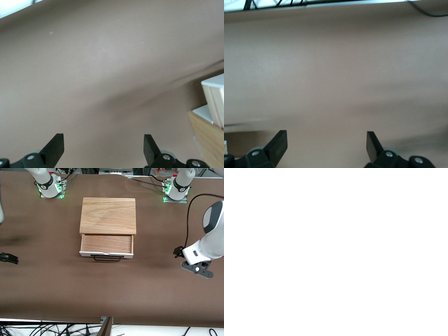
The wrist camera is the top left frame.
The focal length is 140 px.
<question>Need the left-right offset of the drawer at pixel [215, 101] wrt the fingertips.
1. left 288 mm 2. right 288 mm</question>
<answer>2.</answer>
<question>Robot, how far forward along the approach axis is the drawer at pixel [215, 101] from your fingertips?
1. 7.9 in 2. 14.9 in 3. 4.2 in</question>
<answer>1.</answer>
